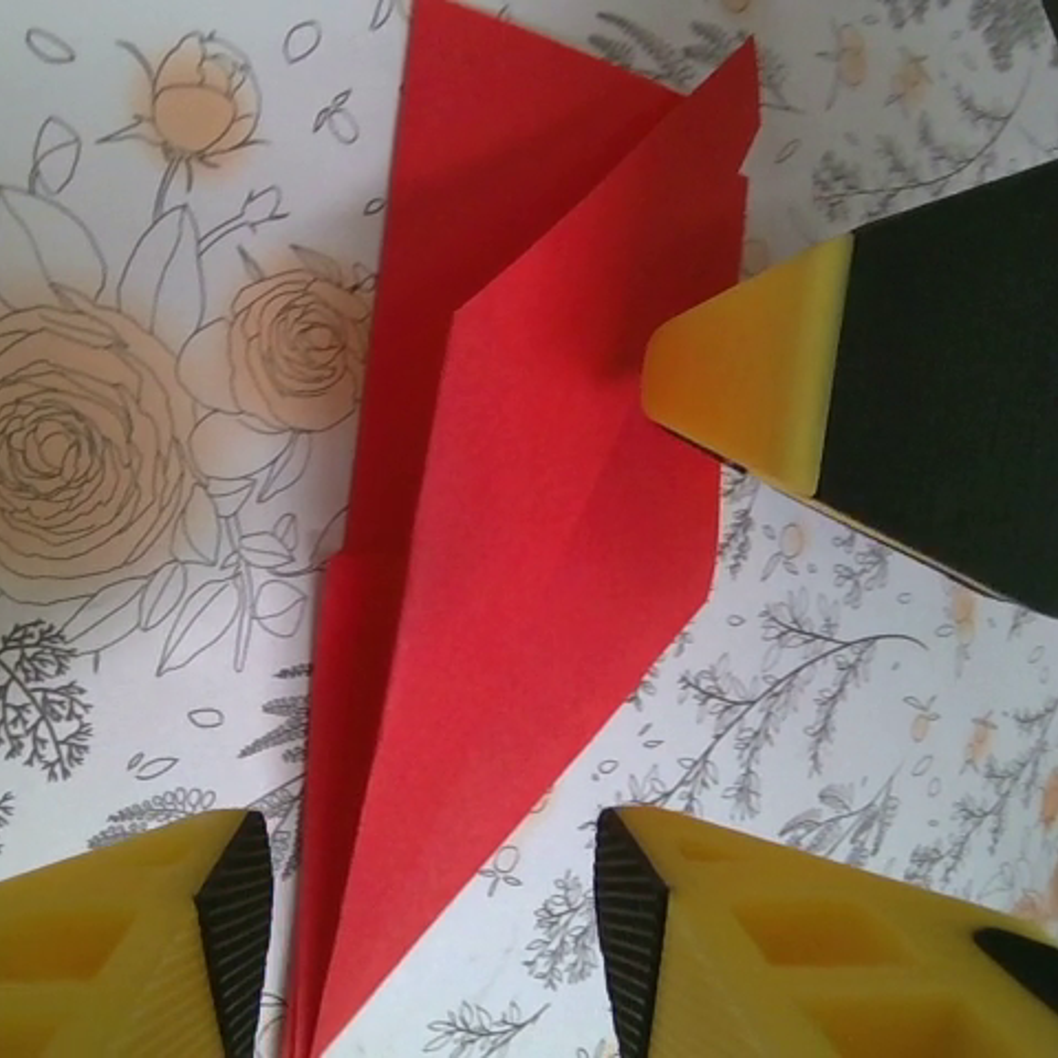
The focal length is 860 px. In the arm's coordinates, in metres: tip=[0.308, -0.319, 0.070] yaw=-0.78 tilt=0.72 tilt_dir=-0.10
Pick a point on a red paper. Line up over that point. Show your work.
Red paper: at (525, 560)
Going straight down, the gripper lands at: (245, 741)
Error right in the image ≈ 0.050 m
Error up in the image ≈ 0.027 m
Image right, in the arm's axes = (cos(yaw), sin(yaw)) = (cos(-0.78), sin(-0.78)) = (0.711, -0.703)
Image up, in the arm's axes = (-sin(yaw), cos(yaw)) = (0.703, 0.711)
Move = error right × image right + error up × image up = 0.050 × (0.711, -0.703) + 0.027 × (0.703, 0.711) = (0.055, -0.016) m
New position = tip + move = (0.308, -0.319) + (0.055, -0.016) = (0.363, -0.335) m
Length of the move = √(0.055² + (-0.016)²) = 0.057 m
Already lined up (within 0.02 m)? 0.057 ≥ 0.02, so no
